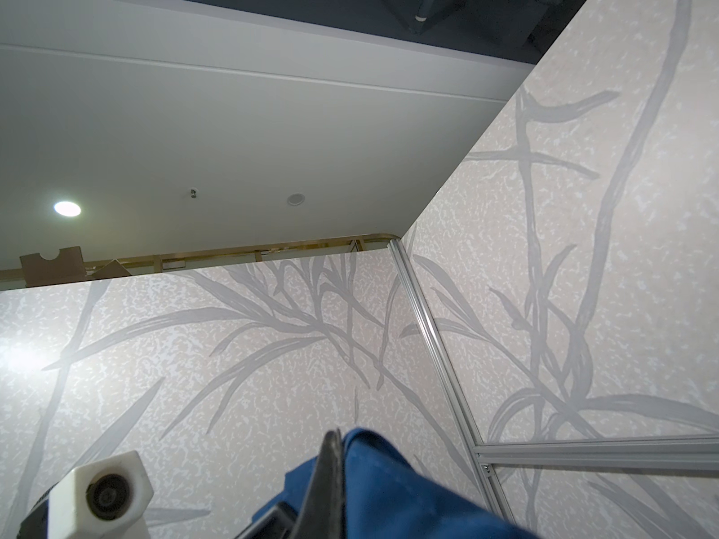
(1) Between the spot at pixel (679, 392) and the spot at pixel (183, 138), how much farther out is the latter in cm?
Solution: Just about 115.8 centimeters.
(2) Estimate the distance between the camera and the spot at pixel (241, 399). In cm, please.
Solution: I'd say 61.8 centimeters.
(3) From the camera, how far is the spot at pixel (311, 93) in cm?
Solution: Depth: 164.2 centimeters.
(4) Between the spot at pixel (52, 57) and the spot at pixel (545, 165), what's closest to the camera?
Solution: Going with the spot at pixel (545, 165).
